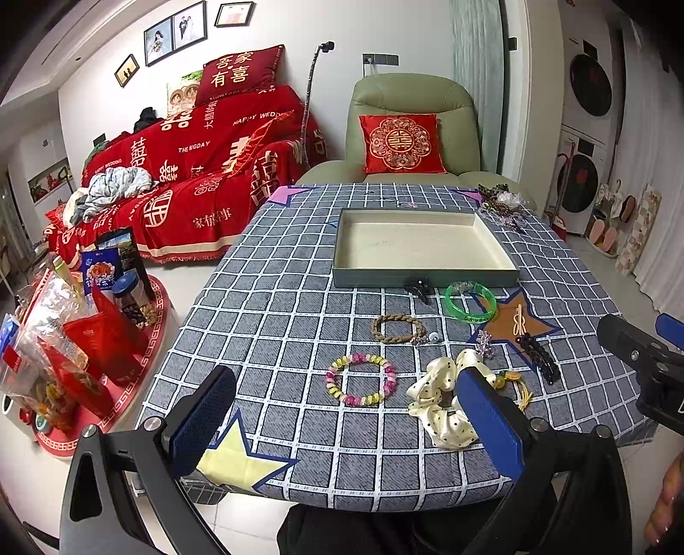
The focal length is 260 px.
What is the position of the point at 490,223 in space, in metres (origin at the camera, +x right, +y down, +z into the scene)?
(0.340, -0.162, 0.534)

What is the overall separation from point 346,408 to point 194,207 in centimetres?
136.0

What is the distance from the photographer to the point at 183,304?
1203 millimetres

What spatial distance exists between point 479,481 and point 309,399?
0.622 ft

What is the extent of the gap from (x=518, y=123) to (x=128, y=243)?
1.822m

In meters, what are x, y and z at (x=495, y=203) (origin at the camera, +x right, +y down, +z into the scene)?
(0.401, -0.238, 0.591)

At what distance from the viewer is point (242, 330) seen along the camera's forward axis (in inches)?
12.99

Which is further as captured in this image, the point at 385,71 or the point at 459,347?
the point at 385,71

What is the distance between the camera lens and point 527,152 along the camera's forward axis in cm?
103.6

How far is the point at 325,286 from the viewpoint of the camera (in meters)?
0.387

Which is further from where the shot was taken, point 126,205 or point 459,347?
point 126,205

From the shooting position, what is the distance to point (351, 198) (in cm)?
64.6

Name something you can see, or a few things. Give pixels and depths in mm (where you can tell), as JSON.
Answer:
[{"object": "cream dotted scrunchie", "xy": [440, 416], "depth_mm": 208}, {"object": "green armchair", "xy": [410, 94], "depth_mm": 1166}, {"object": "black hair clip", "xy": [538, 353], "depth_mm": 264}, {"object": "empty grey-green tray", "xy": [420, 245], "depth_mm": 457}, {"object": "green bangle", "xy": [470, 301]}, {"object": "brown braided bracelet", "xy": [398, 329]}]

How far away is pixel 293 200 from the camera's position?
2.191ft

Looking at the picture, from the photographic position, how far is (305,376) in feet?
0.906

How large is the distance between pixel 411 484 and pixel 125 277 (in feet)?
2.584

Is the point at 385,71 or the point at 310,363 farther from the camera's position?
the point at 385,71

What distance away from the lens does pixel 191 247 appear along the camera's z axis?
132.2 centimetres
